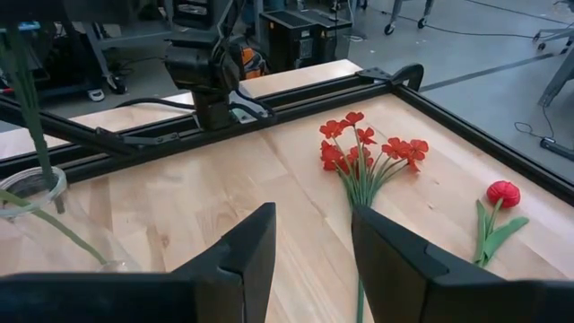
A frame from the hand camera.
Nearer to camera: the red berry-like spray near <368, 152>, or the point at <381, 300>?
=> the point at <381, 300>
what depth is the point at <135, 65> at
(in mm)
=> 2500 mm
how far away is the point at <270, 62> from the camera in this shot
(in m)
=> 2.294 m
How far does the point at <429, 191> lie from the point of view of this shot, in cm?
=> 39.4 cm
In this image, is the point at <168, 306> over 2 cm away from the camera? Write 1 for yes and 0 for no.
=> 1
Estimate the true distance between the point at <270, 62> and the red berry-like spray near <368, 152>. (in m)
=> 2.042 m
